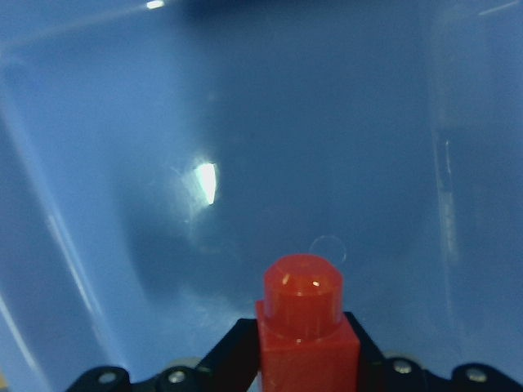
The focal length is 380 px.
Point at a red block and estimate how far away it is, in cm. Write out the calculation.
Position in the image: (309, 343)
Edges: (258, 323), (349, 323)
Span in pixels = 349 - 258 = 91 px
True span ≈ 2.9 cm
Depth = focal length · true span / span in pixels = 380 · 2.9 / 91 = 12.1 cm
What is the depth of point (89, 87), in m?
0.154
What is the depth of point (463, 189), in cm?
16.1
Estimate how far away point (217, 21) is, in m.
0.148
